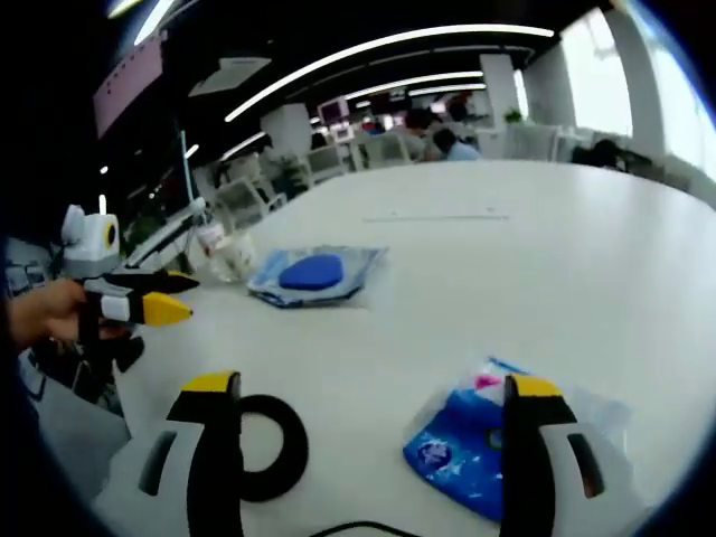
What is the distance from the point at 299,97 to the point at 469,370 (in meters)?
6.125

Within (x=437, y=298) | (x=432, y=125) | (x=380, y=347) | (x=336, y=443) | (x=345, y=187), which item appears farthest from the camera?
(x=432, y=125)

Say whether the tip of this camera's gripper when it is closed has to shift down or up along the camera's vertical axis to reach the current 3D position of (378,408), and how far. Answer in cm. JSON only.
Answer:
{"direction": "down", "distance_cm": 5.2}

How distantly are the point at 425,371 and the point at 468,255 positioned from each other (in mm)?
183

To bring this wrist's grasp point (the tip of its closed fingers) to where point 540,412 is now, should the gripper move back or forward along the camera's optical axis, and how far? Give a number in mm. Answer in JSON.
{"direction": "back", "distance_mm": 67}

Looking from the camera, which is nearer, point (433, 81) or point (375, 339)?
point (375, 339)

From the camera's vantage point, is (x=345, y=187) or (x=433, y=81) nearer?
(x=345, y=187)

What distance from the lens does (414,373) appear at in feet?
0.604

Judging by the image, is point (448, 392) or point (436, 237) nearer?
point (448, 392)

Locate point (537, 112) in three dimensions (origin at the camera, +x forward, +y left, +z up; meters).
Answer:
(3.132, -3.519, 3.333)

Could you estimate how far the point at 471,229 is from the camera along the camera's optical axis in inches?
14.09

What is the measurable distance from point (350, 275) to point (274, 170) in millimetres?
3642

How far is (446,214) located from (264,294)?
350 mm

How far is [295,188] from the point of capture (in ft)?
10.810

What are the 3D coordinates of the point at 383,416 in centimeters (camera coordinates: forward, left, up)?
(15.7, -1.1, -11.0)

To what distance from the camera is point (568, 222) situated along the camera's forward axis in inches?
12.00

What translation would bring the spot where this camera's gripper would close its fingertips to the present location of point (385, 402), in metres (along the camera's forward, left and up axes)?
(0.040, -0.002, -0.047)

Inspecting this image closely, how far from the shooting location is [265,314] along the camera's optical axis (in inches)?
11.88

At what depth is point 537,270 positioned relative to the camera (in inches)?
9.45

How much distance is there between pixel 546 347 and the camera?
159 mm

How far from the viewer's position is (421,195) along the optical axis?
0.556m

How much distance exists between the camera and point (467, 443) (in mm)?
112

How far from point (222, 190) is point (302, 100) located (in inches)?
163.92

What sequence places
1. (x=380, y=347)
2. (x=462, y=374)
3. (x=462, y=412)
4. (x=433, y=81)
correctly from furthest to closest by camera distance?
(x=433, y=81)
(x=380, y=347)
(x=462, y=374)
(x=462, y=412)

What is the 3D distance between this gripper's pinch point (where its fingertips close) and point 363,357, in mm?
89

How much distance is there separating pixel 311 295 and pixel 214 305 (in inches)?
8.41

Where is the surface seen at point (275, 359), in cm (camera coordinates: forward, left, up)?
(23.0, 10.0, -9.4)
